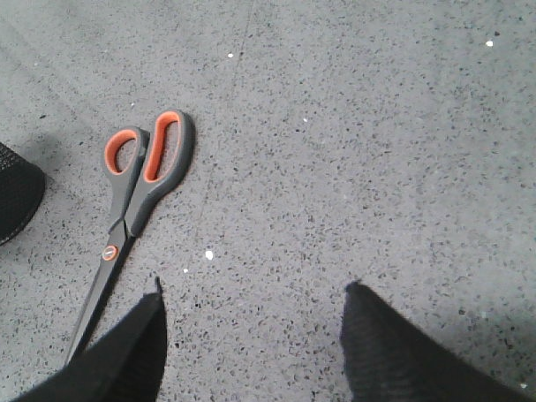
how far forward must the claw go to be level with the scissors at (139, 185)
19.6cm

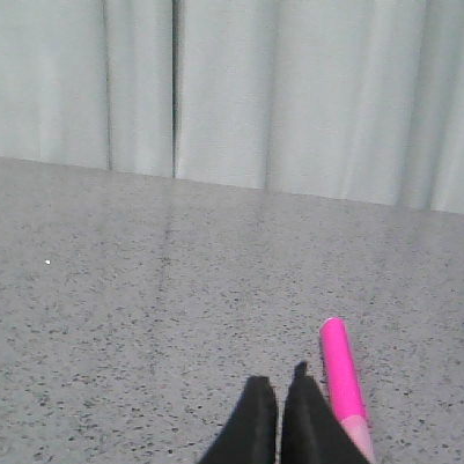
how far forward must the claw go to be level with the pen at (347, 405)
12.6cm

